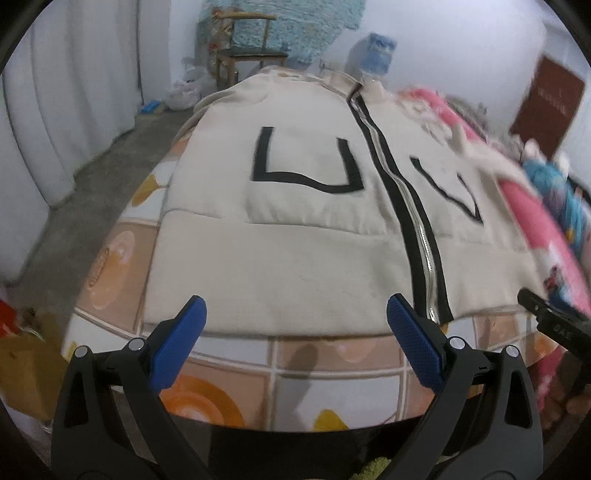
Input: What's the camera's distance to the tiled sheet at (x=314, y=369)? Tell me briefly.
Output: 0.143m, roughly.
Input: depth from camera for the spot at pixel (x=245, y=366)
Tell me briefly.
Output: 0.137m from the camera.
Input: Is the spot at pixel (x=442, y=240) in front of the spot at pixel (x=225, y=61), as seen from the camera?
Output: yes
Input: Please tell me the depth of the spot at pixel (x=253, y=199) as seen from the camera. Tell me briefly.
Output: About 0.224m from the camera.
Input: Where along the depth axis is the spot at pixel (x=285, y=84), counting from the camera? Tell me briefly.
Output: Maybe 0.487m.
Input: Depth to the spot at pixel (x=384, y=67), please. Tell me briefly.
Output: About 1.477m.
